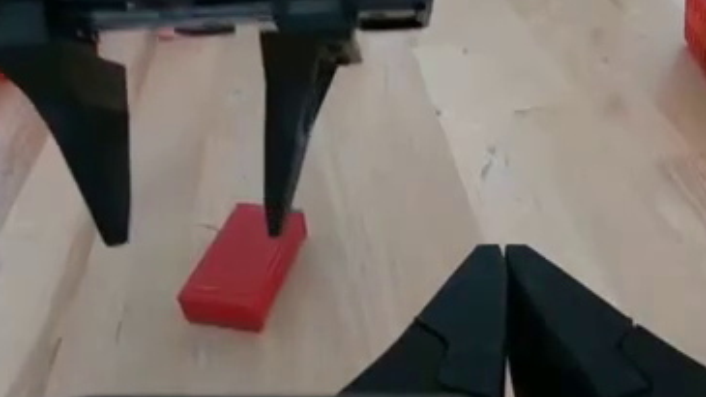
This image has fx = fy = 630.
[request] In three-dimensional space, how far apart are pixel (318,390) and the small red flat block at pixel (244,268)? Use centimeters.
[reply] 6.5
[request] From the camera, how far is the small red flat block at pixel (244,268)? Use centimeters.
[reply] 28.5
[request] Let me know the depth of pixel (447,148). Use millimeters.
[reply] 362
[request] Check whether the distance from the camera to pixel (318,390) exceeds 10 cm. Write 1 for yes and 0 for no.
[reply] 1
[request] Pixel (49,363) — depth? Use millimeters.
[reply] 274
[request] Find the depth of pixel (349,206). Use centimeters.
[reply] 33.1
